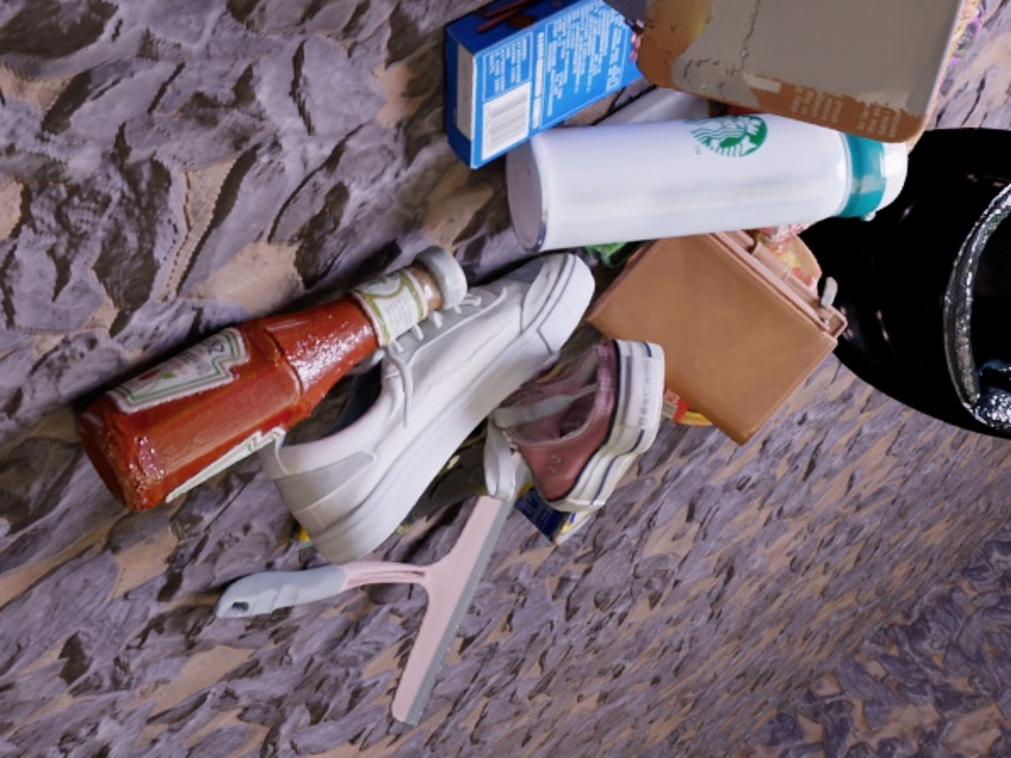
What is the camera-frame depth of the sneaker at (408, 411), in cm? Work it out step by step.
Edge pixels: (294, 519), (590, 267)
Real span parallel to the image plane ≈ 22.2 cm
Apparent span = sqrt((590 - 294)^2 + (519 - 267)^2) = 389 px
Focal length ≈ 1560 px
Depth = focal length * real span / apparent span = 1560 * 22.2 / 389 = 89.0 cm
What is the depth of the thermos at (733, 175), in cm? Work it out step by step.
Edge pixels: (506, 193), (910, 150)
Real span parallel to the image plane ≈ 22.6 cm
Apparent span = sqrt((910 - 506)^2 + (193 - 150)^2) = 406 px
Depth = focal length * real span / apparent span = 1560 * 22.6 / 406 = 86.8 cm
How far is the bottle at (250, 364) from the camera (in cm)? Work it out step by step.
Edge pixels: (94, 468), (462, 271)
Real span parallel to the image plane ≈ 21.3 cm
Apparent span = sqrt((462 - 94)^2 + (468 - 271)^2) = 417 px
Depth = focal length * real span / apparent span = 1560 * 21.3 / 417 = 79.7 cm
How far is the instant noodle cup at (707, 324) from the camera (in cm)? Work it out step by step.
Edge pixels: (665, 410), (818, 266)
Real span parallel to the image plane ≈ 14.4 cm
Apparent span = sqrt((818 - 665)^2 + (410 - 266)^2) = 210 px
Depth = focal length * real span / apparent span = 1560 * 14.4 / 210 = 107.0 cm
